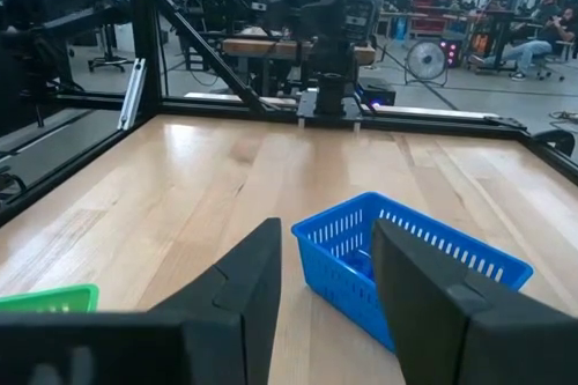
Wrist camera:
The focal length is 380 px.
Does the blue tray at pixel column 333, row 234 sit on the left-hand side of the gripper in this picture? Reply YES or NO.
NO

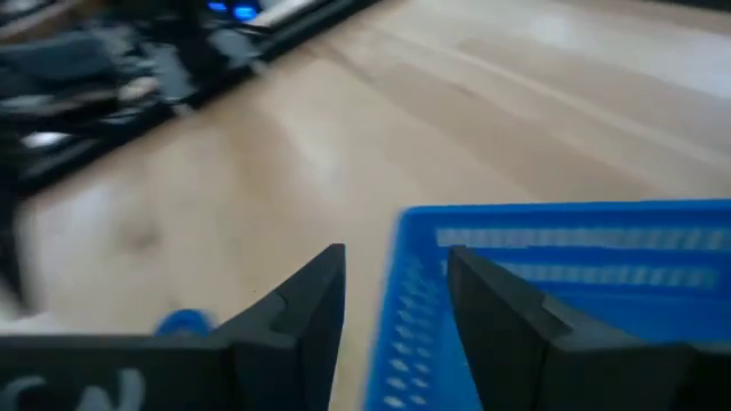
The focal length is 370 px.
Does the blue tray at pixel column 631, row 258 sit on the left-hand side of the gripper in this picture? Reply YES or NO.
NO

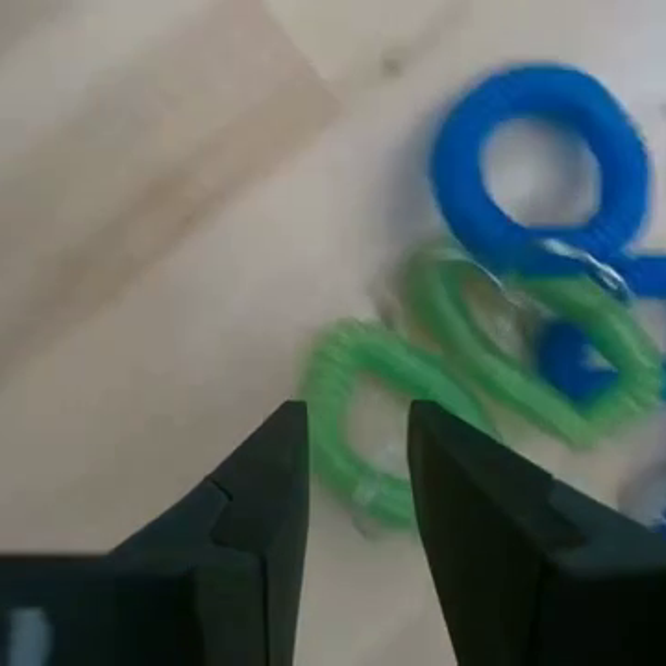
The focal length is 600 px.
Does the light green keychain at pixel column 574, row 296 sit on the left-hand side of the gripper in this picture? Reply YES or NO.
NO

